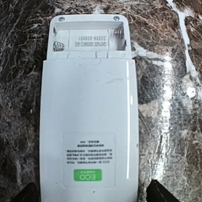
Question: How far must the jaws travel forward to reach the level of the remote control at (x=88, y=122)?
Answer: 18 millimeters

Question: From the wrist cam's point of view, where is the remote control at (x=88, y=122) relative to the gripper's aim, horizontally and vertically?
Answer: 3 millimeters left / 36 millimeters up

